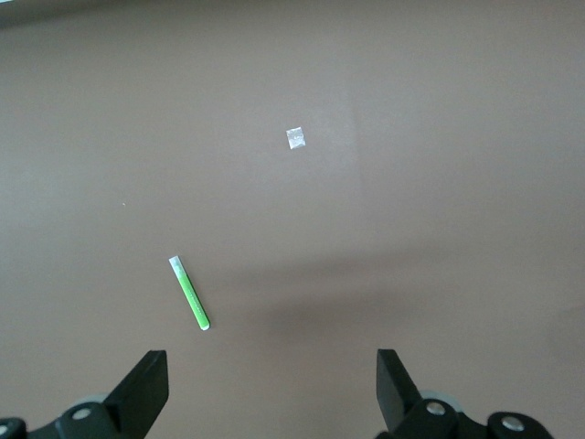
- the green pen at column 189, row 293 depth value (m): 0.582
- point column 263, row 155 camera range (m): 0.555
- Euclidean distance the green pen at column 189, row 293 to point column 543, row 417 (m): 0.605
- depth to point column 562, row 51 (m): 0.504
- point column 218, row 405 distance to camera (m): 0.609
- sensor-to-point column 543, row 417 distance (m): 0.564
